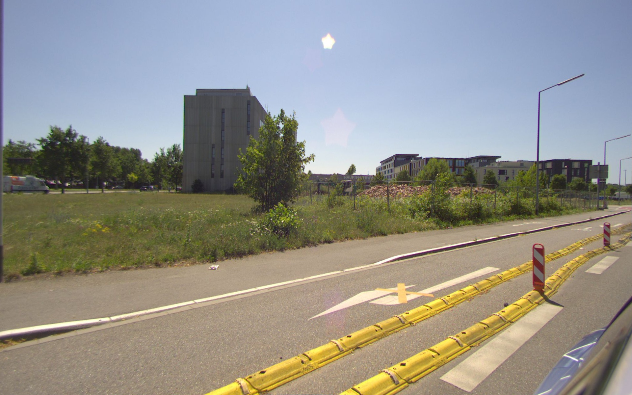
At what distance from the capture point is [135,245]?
7.09 metres

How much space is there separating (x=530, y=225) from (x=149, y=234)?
1616 cm

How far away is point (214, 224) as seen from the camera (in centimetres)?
1153

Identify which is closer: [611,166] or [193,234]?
[193,234]

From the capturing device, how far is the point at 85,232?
8.58m

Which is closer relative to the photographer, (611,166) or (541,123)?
(541,123)

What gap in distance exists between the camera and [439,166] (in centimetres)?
7155

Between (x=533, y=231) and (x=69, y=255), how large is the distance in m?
16.0

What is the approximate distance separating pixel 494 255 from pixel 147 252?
315 inches

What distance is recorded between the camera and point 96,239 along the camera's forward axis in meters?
7.24

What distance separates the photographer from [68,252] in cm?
580

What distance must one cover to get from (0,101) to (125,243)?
3222mm

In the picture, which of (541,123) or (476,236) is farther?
(541,123)

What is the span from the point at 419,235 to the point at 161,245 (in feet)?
26.2

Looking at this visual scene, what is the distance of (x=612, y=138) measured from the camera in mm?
40718

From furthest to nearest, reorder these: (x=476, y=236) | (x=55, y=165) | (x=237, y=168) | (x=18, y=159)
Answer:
(x=18, y=159) > (x=55, y=165) > (x=237, y=168) > (x=476, y=236)

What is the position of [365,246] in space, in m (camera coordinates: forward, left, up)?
(8.65, -1.42, -1.35)

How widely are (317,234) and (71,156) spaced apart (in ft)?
185

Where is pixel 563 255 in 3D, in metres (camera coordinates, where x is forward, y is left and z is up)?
(8.21, -6.34, -1.51)

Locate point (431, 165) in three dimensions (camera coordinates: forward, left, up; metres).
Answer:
(71.12, -26.00, 5.84)

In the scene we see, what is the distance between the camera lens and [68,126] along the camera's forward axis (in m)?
51.5

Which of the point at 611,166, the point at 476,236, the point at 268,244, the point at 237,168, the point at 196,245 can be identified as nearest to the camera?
the point at 196,245

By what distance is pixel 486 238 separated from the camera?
10.9m
